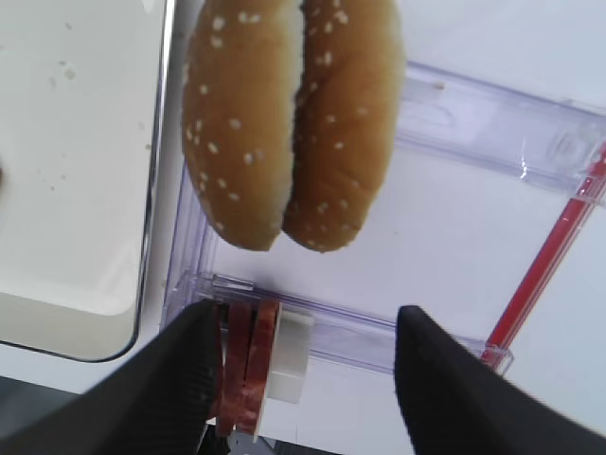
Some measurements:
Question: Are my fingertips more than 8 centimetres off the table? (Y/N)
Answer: Y

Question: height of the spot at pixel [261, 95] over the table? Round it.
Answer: about 9 centimetres

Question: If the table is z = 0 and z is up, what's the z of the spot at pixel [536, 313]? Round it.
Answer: about 0 centimetres

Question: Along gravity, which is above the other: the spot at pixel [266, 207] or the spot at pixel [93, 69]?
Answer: the spot at pixel [266, 207]

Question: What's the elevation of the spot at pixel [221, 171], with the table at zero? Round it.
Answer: about 9 centimetres

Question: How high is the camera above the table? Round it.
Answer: about 19 centimetres

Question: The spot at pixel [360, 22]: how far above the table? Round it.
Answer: about 7 centimetres

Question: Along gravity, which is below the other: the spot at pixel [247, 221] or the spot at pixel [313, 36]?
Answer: the spot at pixel [313, 36]

